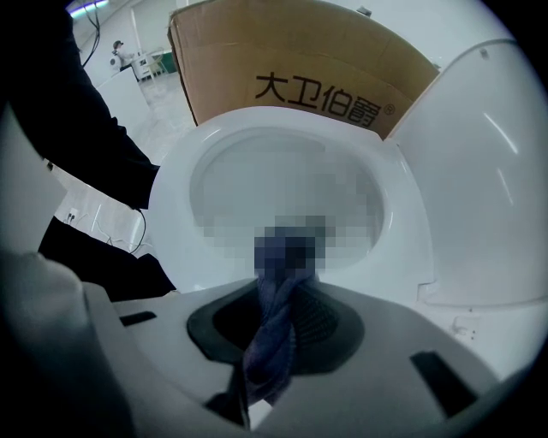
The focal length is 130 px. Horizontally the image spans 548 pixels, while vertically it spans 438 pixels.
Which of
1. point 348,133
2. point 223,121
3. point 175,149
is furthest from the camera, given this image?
point 348,133

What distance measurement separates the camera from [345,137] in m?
0.224

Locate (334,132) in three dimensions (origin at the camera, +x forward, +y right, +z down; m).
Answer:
(0.225, 0.117, -0.173)

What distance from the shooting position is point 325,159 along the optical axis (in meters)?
0.299

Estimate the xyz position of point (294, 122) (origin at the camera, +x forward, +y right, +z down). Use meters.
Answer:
(0.223, 0.033, -0.186)

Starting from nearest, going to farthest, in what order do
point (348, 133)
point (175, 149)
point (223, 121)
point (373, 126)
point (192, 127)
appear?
point (175, 149), point (223, 121), point (348, 133), point (373, 126), point (192, 127)

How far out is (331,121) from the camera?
0.234m

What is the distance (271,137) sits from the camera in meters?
0.246

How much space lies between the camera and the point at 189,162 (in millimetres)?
180

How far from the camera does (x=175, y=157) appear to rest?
0.167 metres

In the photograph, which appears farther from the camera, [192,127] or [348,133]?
[192,127]

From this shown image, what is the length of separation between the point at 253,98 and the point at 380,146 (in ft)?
1.154

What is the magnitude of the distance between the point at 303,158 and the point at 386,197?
0.204 m

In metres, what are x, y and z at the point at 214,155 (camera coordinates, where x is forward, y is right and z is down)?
(0.213, -0.117, -0.113)

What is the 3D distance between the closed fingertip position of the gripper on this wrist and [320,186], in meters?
0.274

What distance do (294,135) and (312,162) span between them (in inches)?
3.61

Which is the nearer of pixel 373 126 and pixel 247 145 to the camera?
pixel 247 145

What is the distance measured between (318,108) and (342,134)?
156 mm

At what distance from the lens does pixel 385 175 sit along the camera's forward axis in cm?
20.3

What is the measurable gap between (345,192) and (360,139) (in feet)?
0.435

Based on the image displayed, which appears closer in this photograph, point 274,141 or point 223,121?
point 223,121

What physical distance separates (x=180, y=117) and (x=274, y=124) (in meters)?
1.189

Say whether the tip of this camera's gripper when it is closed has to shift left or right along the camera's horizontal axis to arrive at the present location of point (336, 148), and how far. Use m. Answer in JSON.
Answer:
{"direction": "right", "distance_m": 0.130}

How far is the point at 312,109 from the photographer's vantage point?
0.300 meters

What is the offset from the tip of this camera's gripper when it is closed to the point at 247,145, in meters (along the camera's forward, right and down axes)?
(0.137, -0.056, -0.199)

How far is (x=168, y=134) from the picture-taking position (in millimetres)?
709
